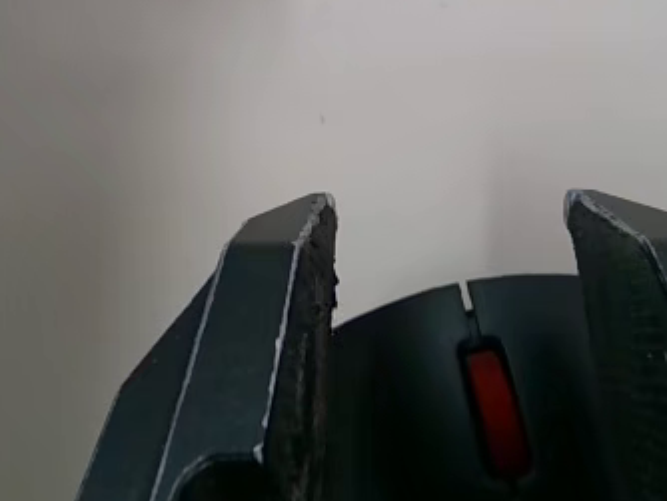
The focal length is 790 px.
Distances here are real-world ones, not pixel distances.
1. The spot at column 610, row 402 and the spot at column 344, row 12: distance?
9.8cm
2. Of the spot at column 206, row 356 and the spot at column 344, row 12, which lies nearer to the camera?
the spot at column 206, row 356
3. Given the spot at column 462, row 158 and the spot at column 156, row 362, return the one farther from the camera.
the spot at column 462, row 158
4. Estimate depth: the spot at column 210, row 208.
14.2cm
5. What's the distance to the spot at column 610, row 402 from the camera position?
8.4cm
